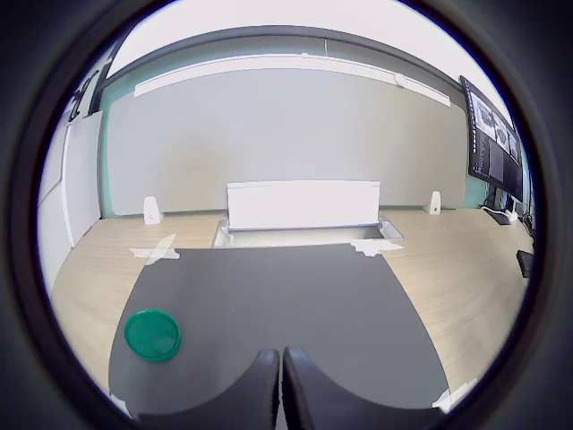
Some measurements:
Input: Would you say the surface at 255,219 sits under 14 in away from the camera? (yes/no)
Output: no
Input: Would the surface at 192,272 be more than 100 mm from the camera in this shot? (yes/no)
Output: yes
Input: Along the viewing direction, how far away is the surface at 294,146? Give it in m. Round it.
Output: 0.47 m
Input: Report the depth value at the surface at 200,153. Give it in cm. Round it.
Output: 46 cm
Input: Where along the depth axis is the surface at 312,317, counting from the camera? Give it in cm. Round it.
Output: 27 cm
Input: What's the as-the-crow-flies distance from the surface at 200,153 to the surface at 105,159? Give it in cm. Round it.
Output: 35 cm
